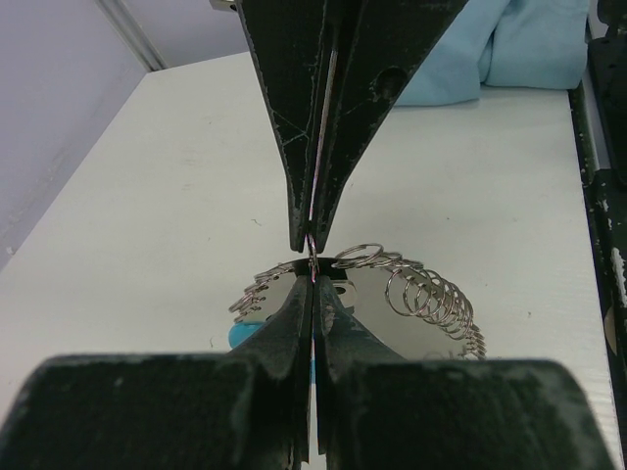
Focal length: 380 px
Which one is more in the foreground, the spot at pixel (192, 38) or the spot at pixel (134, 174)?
The spot at pixel (134, 174).

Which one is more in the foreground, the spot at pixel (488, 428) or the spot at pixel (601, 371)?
The spot at pixel (488, 428).

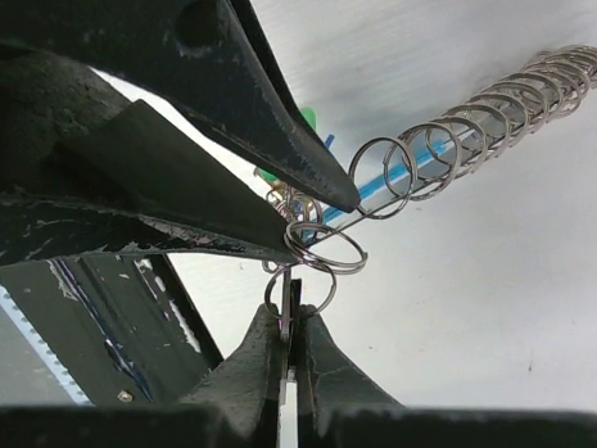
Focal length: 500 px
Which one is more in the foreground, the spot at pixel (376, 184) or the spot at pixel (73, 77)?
The spot at pixel (73, 77).

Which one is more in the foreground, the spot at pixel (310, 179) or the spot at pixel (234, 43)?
The spot at pixel (234, 43).

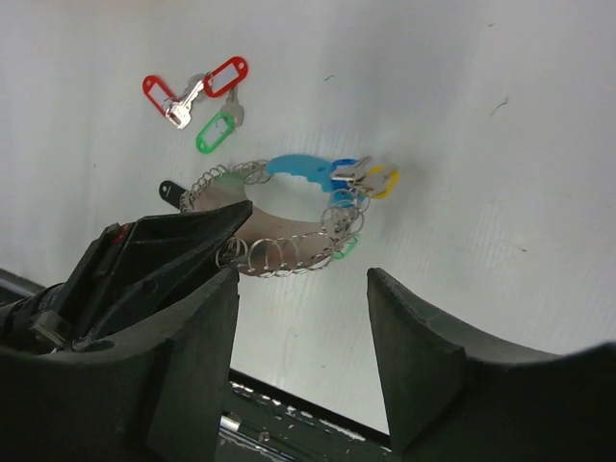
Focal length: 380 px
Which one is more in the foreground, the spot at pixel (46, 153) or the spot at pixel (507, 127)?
The spot at pixel (507, 127).

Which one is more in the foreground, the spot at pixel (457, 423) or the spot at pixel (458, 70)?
The spot at pixel (457, 423).

